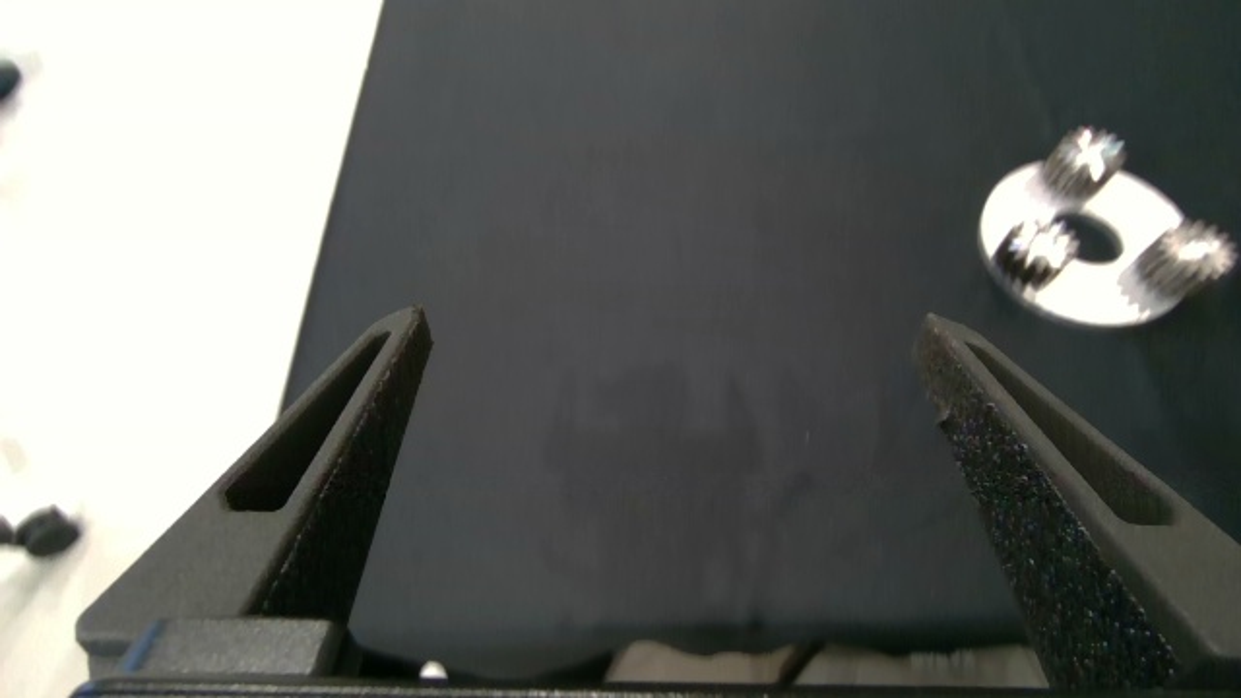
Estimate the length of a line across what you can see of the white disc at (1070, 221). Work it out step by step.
Real size ≈ 14.3 cm
Opposite edges: (1015, 171), (1167, 309)
Size in the image = √((1167 - 1015)² + (309 - 171)²) = 205 px
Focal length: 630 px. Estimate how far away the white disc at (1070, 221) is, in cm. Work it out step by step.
Depth = focal length × real size / size in the image = 630 × 14.3 / 205 = 43.9 cm
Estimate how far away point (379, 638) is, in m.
0.369
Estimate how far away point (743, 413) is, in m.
0.418
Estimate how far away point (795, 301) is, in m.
0.454
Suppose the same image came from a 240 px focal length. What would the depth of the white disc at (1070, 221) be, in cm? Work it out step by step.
Depth = focal length × real size / size in the image = 240 × 14.3 / 205 = 16.7 cm
